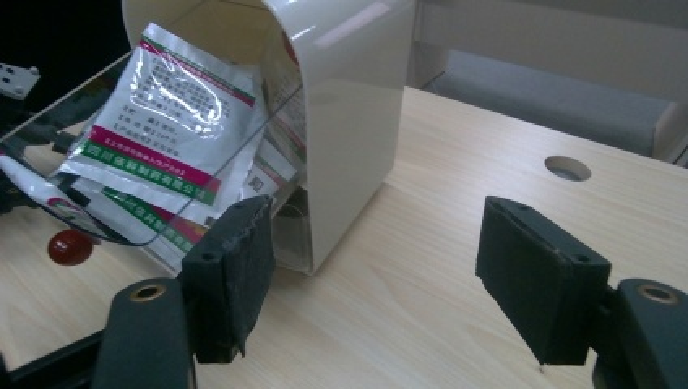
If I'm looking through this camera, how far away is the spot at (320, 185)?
21.9 centimetres
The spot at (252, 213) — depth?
8.8 centimetres
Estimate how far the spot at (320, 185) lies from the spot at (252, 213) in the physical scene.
13.2 centimetres
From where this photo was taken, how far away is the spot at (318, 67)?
17.2 centimetres
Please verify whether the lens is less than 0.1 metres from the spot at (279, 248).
No
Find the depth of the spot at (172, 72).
16.7 centimetres
